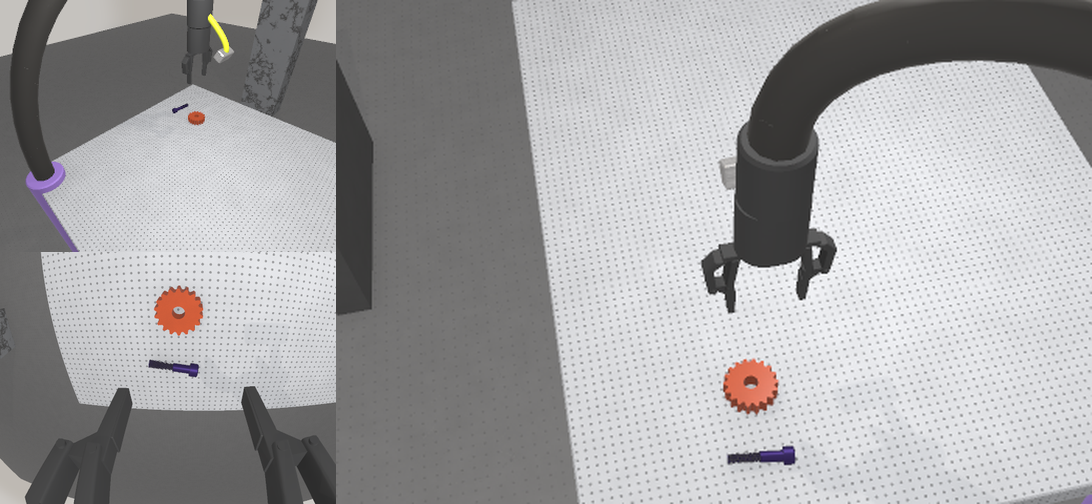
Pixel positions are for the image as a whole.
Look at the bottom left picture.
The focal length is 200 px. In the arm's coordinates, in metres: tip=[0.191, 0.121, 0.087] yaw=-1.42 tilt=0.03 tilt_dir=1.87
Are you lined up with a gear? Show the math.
Gear: pixel (175, 318)
Spot straight below the gripper: (190, 311)
Error right in the image ≈ -0.018 m
Error up in the image ≈ -0.009 m
Image right, in the arm's axes = (cos(yaw), sin(yaw)) = (cos(-1.42), sin(-1.42)) = (0.150, -0.989)
Image up, in the arm's axes = (-sin(yaw), cos(yaw)) = (0.989, 0.150)
Move = error right × image right + error up × image up = -0.018 × (0.150, -0.989) + (-0.009) × (0.989, 0.150) = (-0.012, 0.016) m
Goal = tip + move = (0.191, 0.121) + (-0.012, 0.016) = (0.179, 0.137) m
Length of the move = √((-0.012)² + 0.016²) = 0.02000 m
Lined up (within 0.02 m)? 0.02000 ≥ 0.02, so no
